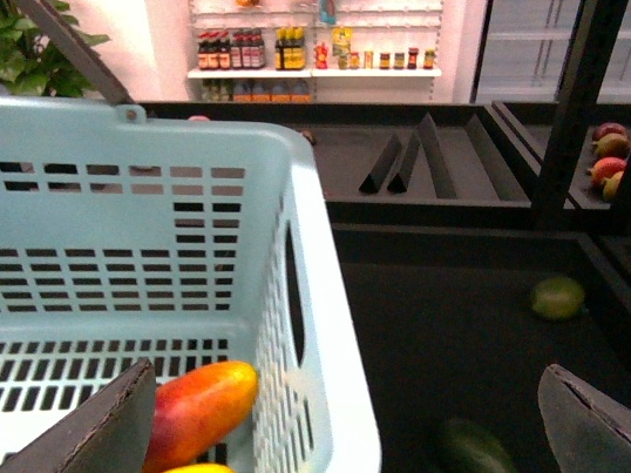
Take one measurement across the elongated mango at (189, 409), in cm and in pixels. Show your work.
True span: about 5.2 cm
Edge pixels: (176, 379), (207, 448)
Span in pixels = sqrt((207 - 176)^2 + (448 - 379)^2) = 76 px
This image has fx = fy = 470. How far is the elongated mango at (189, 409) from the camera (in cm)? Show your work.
Distance = focal length * true span / span in pixels = 470 * 5.2 / 76 = 32.2 cm
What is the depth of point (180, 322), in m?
0.42
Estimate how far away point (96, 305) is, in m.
0.41
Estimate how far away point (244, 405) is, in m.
0.33
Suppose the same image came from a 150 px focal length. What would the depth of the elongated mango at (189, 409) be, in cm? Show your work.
Distance = focal length * true span / span in pixels = 150 * 5.2 / 76 = 10.3 cm
